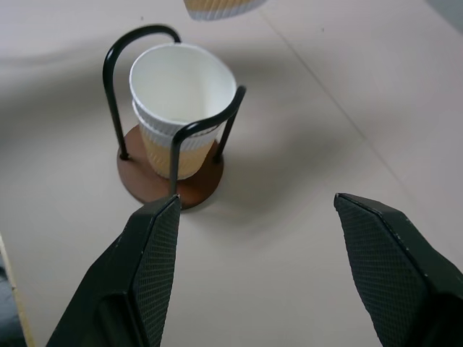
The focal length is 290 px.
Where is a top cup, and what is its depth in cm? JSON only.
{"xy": [182, 84], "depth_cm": 22.8}
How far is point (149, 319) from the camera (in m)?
0.067
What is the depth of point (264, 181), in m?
0.306
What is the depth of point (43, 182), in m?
0.259
